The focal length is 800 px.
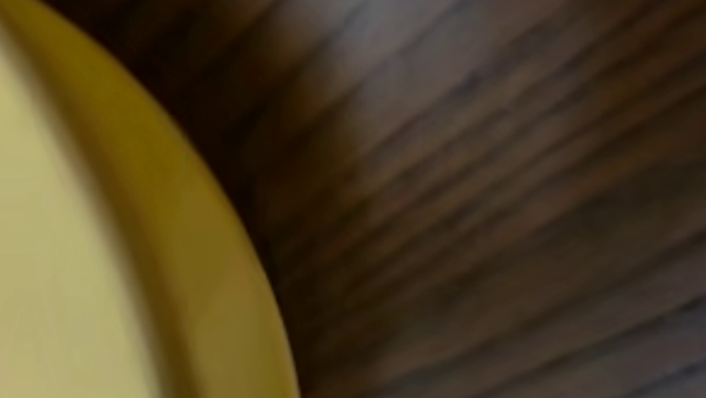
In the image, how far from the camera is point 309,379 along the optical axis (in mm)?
159

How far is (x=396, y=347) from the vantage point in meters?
0.153

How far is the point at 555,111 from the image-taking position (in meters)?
0.137

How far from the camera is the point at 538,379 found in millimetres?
150

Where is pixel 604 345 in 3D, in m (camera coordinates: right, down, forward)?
(0.042, 0.025, 0.147)

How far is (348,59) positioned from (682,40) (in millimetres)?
50

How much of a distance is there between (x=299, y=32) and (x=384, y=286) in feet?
0.159

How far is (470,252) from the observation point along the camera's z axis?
146 millimetres

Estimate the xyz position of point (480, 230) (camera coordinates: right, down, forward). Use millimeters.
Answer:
(21, 6, 145)

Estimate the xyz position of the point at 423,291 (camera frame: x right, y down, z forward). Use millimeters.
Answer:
(12, 17, 149)

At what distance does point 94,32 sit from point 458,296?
83mm

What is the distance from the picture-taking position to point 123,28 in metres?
0.144

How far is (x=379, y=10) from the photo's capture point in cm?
13.6

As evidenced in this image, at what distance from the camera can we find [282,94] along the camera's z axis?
0.470 feet

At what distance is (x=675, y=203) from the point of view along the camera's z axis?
139 mm

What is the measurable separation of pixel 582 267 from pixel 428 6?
0.167 ft

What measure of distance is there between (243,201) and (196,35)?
1.26 inches
